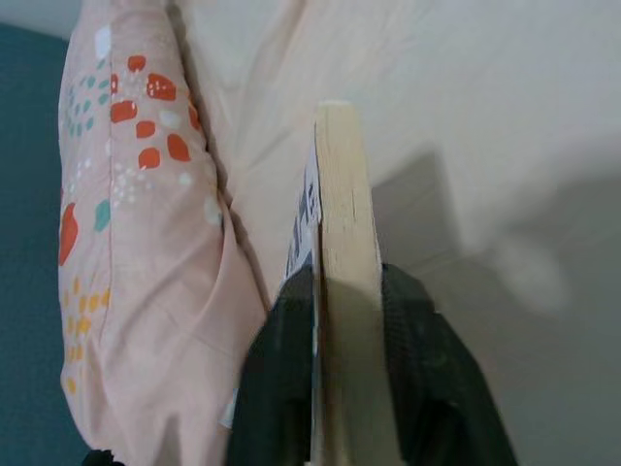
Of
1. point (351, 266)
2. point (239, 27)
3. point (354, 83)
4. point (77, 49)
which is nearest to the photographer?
point (351, 266)

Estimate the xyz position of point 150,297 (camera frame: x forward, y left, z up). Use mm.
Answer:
(303, 123, -52)

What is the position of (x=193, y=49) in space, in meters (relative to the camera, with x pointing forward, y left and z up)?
(0.476, 0.141, 0.217)

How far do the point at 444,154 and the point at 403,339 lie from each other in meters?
0.140

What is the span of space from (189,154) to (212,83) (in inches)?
3.75

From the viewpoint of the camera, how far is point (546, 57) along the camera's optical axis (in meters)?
0.158

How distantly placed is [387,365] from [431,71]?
0.541ft

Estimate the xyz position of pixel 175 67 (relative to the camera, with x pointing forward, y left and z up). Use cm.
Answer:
(46.2, 15.9, 19.0)

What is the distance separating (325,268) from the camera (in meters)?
0.105

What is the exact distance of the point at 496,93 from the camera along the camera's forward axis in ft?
0.576

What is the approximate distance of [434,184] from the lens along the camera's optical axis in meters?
0.204

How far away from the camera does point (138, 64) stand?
42.9 centimetres

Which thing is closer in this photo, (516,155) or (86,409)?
(516,155)

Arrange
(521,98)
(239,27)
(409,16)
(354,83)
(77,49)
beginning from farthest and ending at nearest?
(77,49), (239,27), (354,83), (409,16), (521,98)

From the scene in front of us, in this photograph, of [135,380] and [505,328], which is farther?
[135,380]

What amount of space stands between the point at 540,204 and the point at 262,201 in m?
0.236

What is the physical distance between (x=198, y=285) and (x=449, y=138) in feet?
0.720

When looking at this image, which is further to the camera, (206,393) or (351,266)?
(206,393)

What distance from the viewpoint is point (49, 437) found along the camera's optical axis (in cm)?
53.6

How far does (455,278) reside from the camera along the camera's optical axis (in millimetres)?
196

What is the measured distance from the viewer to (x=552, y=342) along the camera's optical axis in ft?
0.525

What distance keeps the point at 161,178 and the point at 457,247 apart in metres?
0.275

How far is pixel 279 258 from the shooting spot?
331 mm
